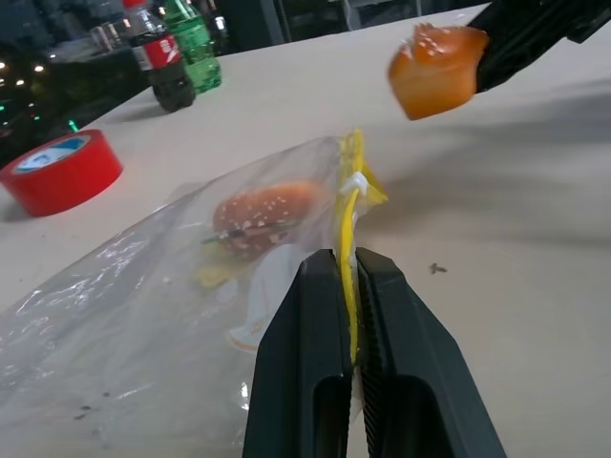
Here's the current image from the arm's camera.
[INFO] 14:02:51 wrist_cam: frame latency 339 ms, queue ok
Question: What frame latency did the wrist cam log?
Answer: 339 ms

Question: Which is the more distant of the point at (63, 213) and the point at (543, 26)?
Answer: point at (63, 213)

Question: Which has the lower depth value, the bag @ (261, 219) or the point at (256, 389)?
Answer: point at (256, 389)

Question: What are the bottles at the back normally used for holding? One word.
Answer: Drinks

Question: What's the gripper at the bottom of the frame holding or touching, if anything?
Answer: It's gripping the yellow-trimmed edge of a clear plastic bag.

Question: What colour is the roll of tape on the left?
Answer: Red

